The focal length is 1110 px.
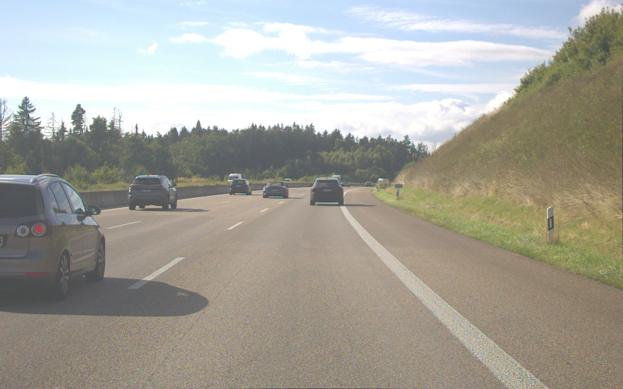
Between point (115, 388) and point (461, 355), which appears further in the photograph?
point (461, 355)

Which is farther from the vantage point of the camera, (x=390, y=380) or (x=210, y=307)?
(x=210, y=307)

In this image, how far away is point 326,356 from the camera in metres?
9.65

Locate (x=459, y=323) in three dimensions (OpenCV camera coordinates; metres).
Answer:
(1.62, 1.42, 11.96)

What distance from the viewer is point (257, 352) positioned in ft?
32.3

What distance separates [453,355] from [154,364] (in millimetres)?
2590

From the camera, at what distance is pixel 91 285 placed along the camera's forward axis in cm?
1469

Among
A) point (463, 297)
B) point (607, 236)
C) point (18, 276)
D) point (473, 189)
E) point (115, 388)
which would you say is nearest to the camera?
point (115, 388)

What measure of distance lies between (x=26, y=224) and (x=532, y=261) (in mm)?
11479

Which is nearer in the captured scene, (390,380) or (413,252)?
(390,380)

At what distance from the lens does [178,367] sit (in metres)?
9.12

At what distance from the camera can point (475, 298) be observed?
14524 mm

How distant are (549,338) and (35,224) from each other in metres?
5.42

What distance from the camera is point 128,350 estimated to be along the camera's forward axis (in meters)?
9.92

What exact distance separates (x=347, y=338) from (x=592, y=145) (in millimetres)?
37633

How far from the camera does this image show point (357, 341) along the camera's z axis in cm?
1052

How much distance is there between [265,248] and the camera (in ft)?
80.7

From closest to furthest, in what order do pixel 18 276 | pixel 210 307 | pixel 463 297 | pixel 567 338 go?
pixel 567 338 < pixel 18 276 < pixel 210 307 < pixel 463 297

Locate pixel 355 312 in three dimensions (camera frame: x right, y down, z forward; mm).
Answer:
(535, 1411, 12942)

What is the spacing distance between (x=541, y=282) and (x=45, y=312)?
7901 mm

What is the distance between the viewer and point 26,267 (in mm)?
11601

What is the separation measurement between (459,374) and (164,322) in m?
4.21

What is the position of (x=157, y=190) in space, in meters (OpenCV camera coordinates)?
(-6.83, -0.01, 49.99)
